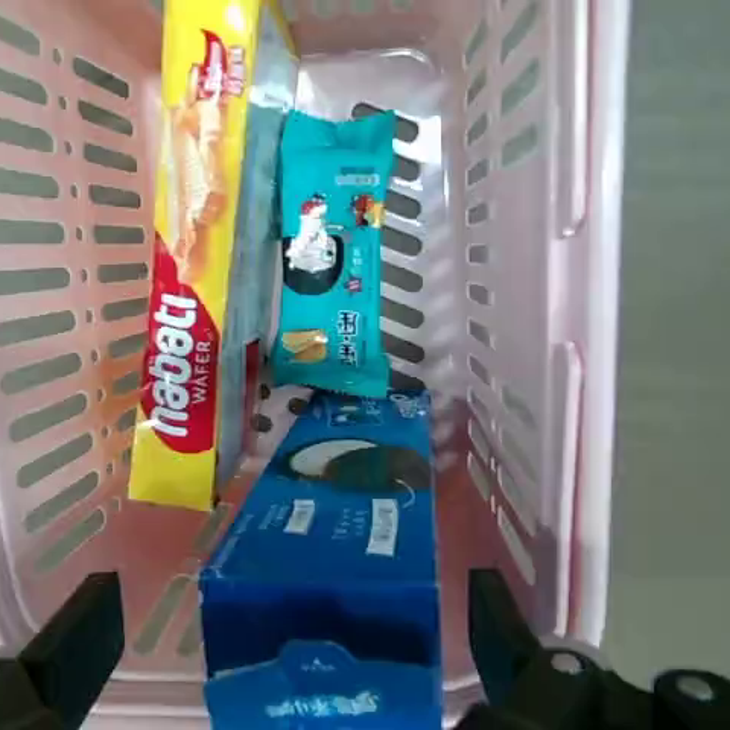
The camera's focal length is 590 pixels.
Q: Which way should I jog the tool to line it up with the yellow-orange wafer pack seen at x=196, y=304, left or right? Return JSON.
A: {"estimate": "left"}
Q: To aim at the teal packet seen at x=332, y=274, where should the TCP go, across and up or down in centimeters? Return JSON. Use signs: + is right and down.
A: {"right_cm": 0.7, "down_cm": -8.3}
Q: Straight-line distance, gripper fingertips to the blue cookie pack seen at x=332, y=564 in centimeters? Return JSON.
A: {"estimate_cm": 1.5}
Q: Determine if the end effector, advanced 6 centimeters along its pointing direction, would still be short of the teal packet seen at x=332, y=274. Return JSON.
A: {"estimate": true}
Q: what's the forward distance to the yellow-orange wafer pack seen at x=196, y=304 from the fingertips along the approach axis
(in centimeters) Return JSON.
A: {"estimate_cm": 6.4}
